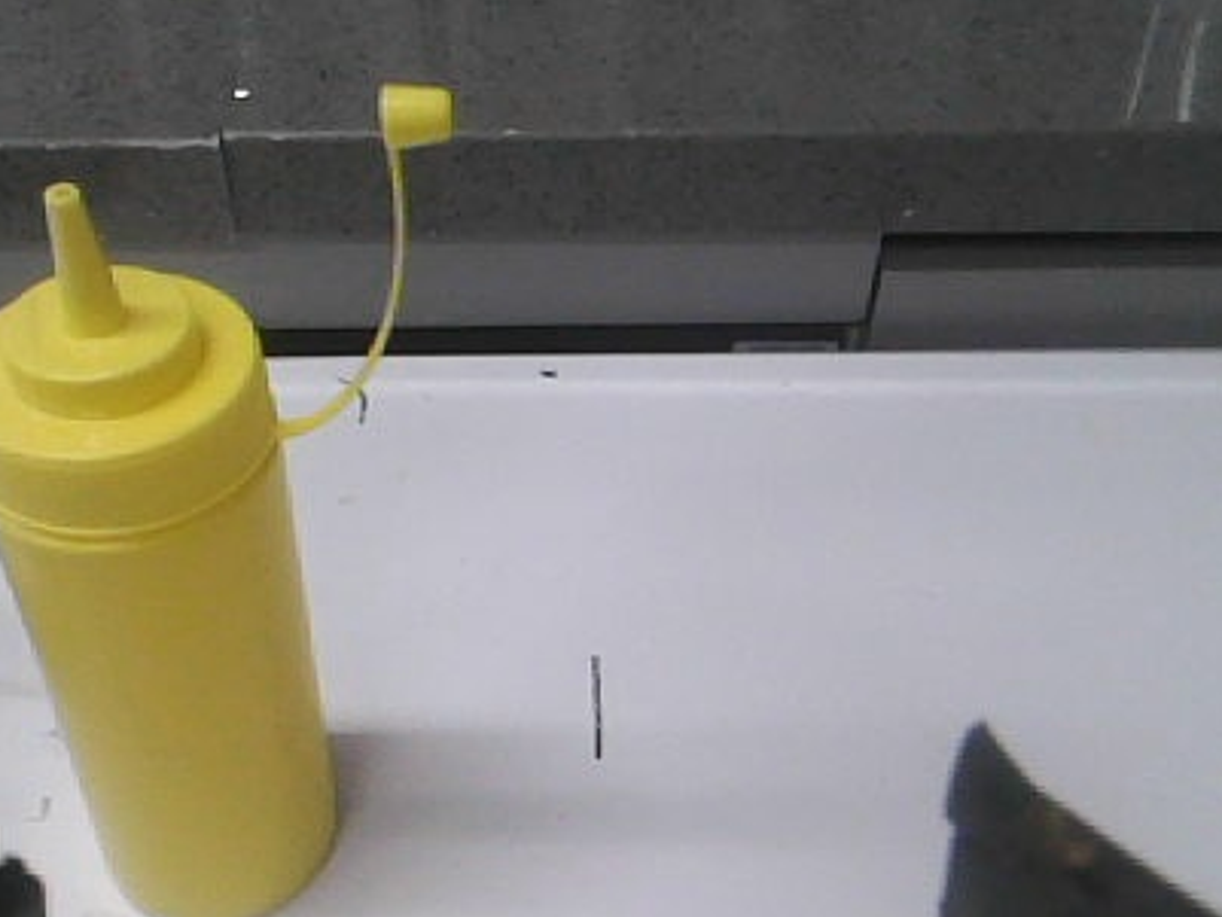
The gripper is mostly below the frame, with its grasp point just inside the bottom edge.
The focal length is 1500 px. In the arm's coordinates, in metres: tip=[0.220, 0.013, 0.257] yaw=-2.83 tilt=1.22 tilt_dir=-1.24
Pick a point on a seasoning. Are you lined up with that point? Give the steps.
Seasoning: pixel (159, 641)
Spot straight below the gripper: below the image
Gap right in the image ≈ -0.073 m
Gap up in the image ≈ 0.149 m
Image right, in the arm's axes = (cos(yaw), sin(yaw)) = (cos(-2.83), sin(-2.83)) = (-0.952, -0.307)
Image up, in the arm's axes = (-sin(yaw), cos(yaw)) = (0.307, -0.952)
Move = gap right × image right + gap up × image up = -0.073 × (-0.952, -0.307) + 0.149 × (0.307, -0.952) = (0.115, -0.119) m
Goal = tip + move = (0.220, 0.013) + (0.115, -0.119) = (0.335, -0.106) m
Distance to move = √(0.115² + (-0.119)²) = 0.165 m
Lined up (within 0.02 m)? 0.165 ≥ 0.02, so no
